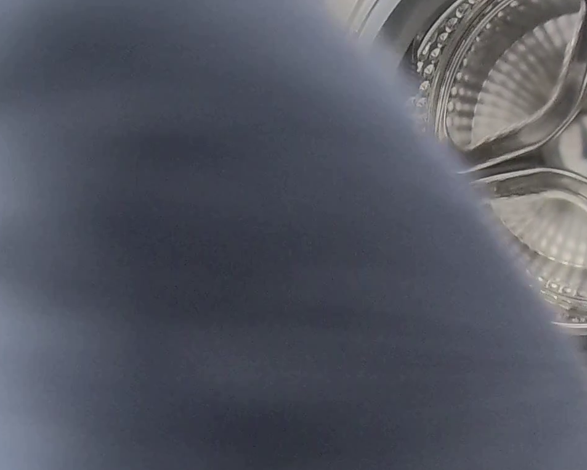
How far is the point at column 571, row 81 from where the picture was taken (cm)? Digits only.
29.6
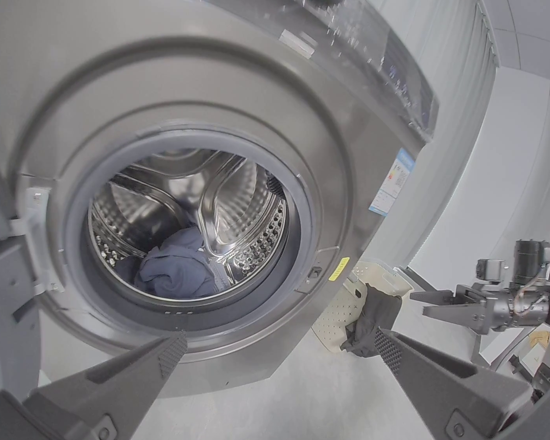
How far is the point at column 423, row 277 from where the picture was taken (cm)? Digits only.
191.9
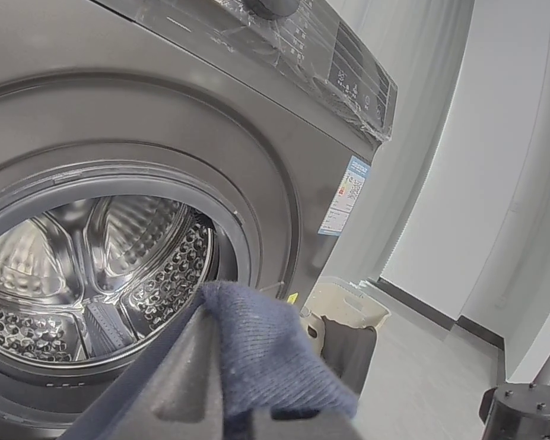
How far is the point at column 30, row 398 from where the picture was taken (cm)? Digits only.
26.3
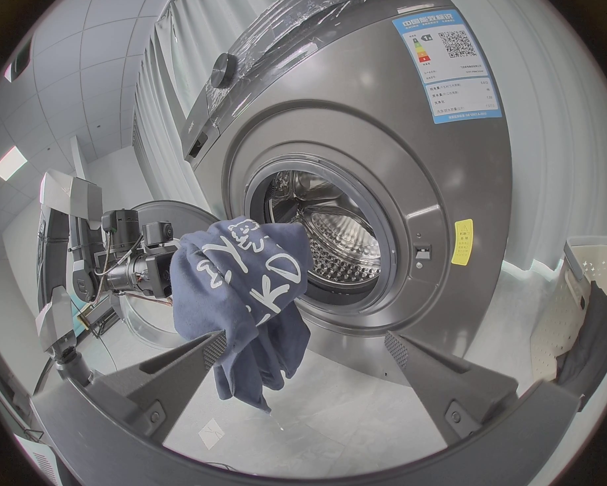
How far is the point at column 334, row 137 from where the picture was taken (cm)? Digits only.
18.1
